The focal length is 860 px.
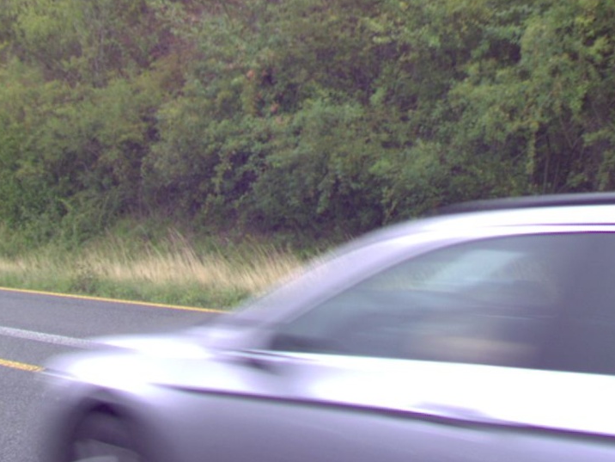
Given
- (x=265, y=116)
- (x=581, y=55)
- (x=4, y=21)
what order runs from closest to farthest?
1. (x=581, y=55)
2. (x=265, y=116)
3. (x=4, y=21)

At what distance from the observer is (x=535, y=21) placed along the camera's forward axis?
13933 mm

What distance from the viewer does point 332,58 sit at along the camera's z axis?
59.3 ft

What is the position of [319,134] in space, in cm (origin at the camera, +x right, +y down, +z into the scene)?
(18, -149, 1361)

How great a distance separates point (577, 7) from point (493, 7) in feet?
4.74

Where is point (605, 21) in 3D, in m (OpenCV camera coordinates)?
(4.32, -2.99, 12.75)

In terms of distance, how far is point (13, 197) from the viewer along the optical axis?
20.1m

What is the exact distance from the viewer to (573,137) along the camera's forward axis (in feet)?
41.2

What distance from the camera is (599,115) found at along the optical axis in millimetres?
12144

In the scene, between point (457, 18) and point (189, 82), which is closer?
point (457, 18)

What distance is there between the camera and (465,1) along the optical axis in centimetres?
1398

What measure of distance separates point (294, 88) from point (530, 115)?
598 centimetres

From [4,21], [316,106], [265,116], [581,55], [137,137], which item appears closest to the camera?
[581,55]

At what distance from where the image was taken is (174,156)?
16.1 m

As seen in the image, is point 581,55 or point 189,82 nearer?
point 581,55

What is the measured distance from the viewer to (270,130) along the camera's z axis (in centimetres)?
1419

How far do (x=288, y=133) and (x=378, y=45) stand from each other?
232 cm

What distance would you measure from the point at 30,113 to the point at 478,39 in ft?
38.8

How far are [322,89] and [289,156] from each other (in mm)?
2737

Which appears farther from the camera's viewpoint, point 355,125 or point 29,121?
point 29,121

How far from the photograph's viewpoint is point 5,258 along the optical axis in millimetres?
18479

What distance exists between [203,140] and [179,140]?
60 centimetres

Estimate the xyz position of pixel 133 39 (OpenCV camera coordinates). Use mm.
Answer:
(-4808, -5133, 23092)
